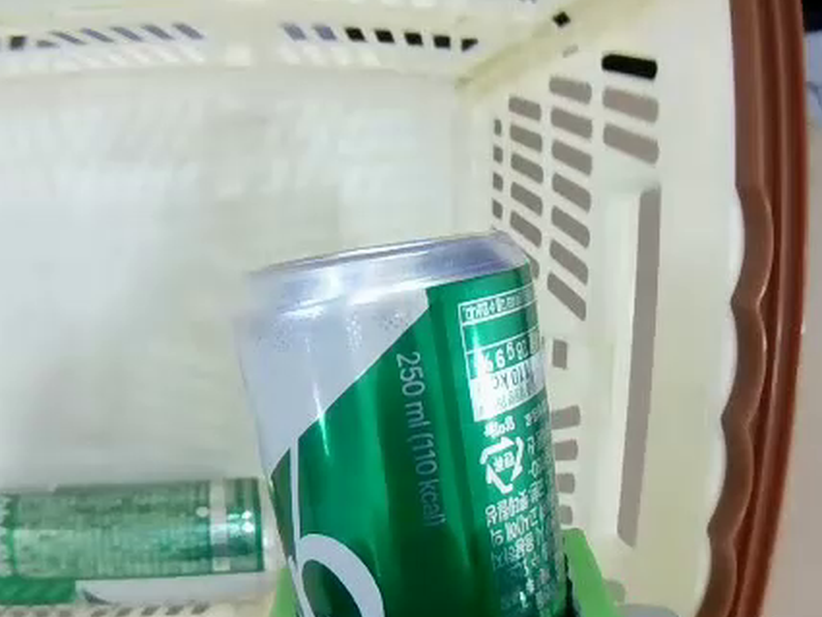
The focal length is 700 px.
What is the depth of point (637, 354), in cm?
18.7
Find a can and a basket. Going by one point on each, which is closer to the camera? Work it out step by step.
Can: pixel (393, 358), depth ~ 9.6 cm
Basket: pixel (58, 126), depth ~ 26.8 cm
Comparison: 9.6 < 26.8
Closer: can
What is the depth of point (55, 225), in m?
0.276
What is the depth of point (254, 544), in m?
0.278
